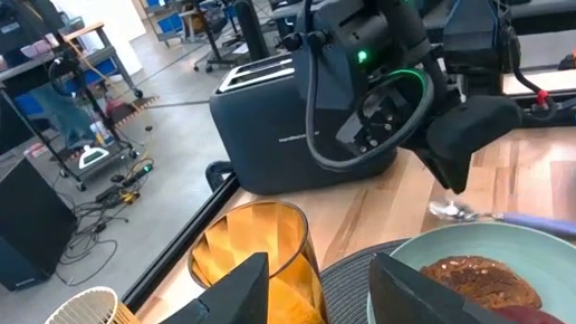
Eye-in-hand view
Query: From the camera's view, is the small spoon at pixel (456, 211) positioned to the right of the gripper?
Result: Yes.
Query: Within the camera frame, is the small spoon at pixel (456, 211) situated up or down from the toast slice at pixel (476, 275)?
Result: Up.
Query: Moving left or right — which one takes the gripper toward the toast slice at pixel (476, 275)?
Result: Right.
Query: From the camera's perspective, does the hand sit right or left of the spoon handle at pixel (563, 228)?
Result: Left.
